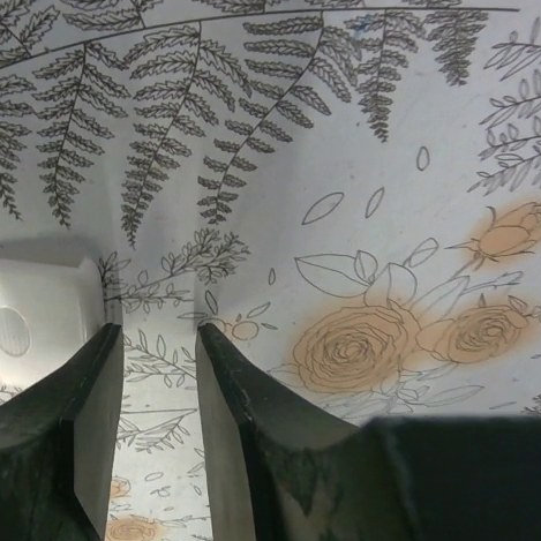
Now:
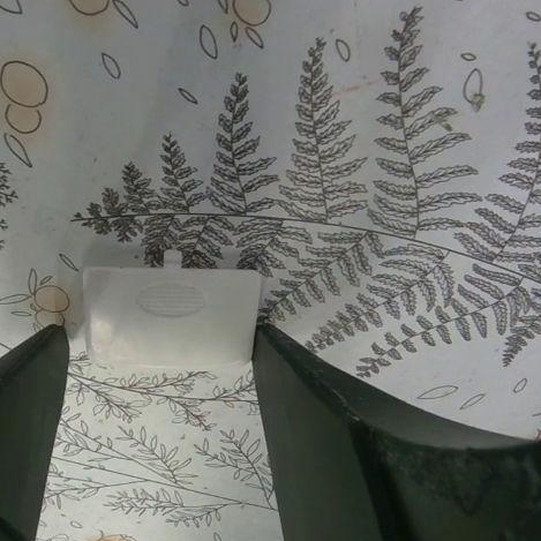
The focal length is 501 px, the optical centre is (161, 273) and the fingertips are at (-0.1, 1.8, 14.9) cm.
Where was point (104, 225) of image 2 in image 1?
out of view
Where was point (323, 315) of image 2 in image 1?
[115, 168]
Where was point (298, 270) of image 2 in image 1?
[46, 127]
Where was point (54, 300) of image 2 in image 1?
out of view
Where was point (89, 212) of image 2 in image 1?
out of view
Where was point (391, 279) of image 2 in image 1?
[158, 90]
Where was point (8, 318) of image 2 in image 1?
out of view
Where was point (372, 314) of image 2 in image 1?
[168, 143]
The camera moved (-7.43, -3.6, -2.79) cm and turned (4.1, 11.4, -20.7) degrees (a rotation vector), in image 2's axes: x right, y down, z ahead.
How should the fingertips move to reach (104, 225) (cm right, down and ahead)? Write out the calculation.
In image 1: out of view, so can't triangulate
Depth ≈ 13.2 cm
Right of the camera = (x − centre x) × depth / focal length = (104 − 161) × 13.2 / 501 = -1.5 cm
Down from the camera = (y − centre y) × depth / focal length = (225 − 273) × 13.2 / 501 = -1.3 cm
Offset = (right, down, depth) − fingertips = (-1.5, -1.3, 13.2) − (-0.1, 1.8, 14.9) = (-1.4, -3.1, -1.7) cm
Between the fingers? no
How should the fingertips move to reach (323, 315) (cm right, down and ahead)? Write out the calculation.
In image 1: (115, 168)
Lens distortion: small
With the camera's turn undone = (115, 168) rotated by (-4.1, -11.4, 20.7) degrees = (50, 174)
Shift in x = 50 − 323 = -273 px
Pixels from centre = 50 − 161 = -111 px
Depth = (focal length × move right − pixels from centre × move ahead) / shift = (501 × (-7.43) − (-111) × (-2.79)) / (-273) = (-3722.43 − 309.69) / (-273) = -4032.12 / (-273) = 14.8 cm
Right of the camera = (x − centre x) × depth / focal length = (323 − 161) × 14.8 / 501 = 4.8 cm
Down from the camera = (y − centre y) × depth / focal length = (315 − 273) × 14.8 / 501 = 1.2 cm
Offset = (right, down, depth) − fingertips = (4.8, 1.2, 14.8) − (-0.1, 1.8, 14.9) = (4.9, -0.6, -0.1) cm
Between the fingers? maybe
